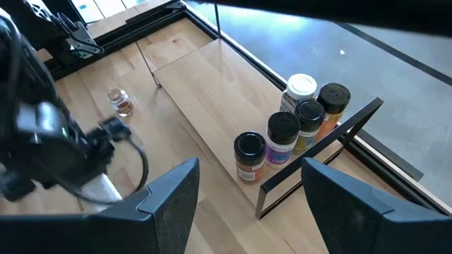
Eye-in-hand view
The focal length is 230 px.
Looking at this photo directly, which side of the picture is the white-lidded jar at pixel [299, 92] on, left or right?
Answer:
right
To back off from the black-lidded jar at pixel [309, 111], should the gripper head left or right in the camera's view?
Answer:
left
